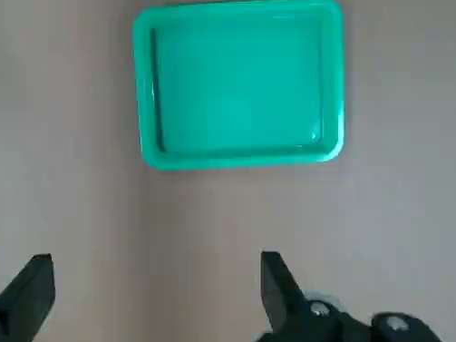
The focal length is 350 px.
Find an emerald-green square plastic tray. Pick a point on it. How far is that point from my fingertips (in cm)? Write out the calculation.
Where the fingertips would meet: pixel (160, 254), depth ≈ 15.6 cm
Emerald-green square plastic tray: pixel (239, 79), depth ≈ 59.4 cm
Ahead = object depth − fingertip depth = 59.4 − 15.6 = 43.8 cm
Right of the fingertips ≈ 11.0 cm
Down from the fingertips ≈ -14.2 cm
Total distance = √(ahead² + right² + down²) = √(43.8² + 11.0² + (-14.2)²) = 47.3 cm
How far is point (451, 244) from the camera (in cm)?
60.8
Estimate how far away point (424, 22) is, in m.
0.570
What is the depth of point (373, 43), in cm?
57.7
